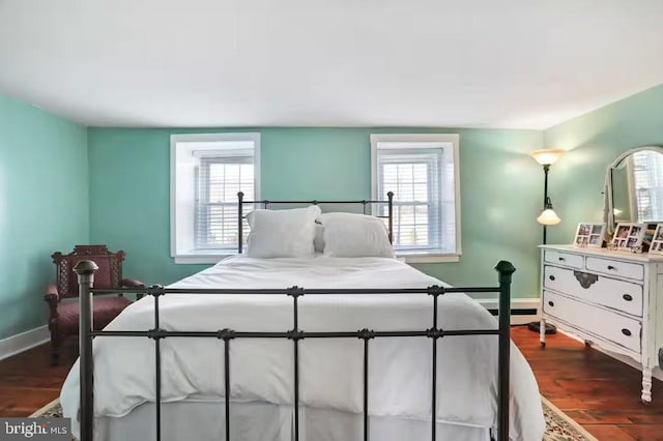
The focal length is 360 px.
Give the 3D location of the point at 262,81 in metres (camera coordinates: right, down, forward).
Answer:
(-0.48, -0.98, 2.55)

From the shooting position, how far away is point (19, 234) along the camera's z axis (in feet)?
9.98

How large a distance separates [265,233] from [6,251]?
2.07 meters

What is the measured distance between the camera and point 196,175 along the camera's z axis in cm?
404

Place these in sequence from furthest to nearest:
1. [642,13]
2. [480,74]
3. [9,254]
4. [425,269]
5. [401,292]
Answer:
[425,269] → [9,254] → [480,74] → [642,13] → [401,292]

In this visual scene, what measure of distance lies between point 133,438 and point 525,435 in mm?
1543

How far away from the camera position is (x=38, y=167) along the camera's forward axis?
324 centimetres

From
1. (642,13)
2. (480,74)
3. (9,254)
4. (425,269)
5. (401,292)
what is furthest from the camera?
(425,269)

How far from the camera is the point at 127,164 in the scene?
3.83 meters

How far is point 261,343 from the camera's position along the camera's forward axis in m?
1.45

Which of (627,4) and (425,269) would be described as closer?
(627,4)

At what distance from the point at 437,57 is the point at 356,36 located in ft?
1.85

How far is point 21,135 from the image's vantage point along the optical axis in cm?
306

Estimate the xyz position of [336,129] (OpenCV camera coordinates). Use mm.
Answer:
(49, -956, 3840)

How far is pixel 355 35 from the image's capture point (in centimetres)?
193

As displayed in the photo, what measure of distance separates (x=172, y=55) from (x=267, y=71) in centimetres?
58

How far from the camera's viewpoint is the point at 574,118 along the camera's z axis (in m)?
3.50

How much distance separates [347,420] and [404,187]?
2926 millimetres

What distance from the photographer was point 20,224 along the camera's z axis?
305 cm

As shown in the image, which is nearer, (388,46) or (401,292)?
(401,292)

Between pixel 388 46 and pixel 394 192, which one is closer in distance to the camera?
pixel 388 46

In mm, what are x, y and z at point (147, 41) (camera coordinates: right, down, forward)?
(-999, -971, 1978)

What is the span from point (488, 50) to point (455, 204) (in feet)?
6.56
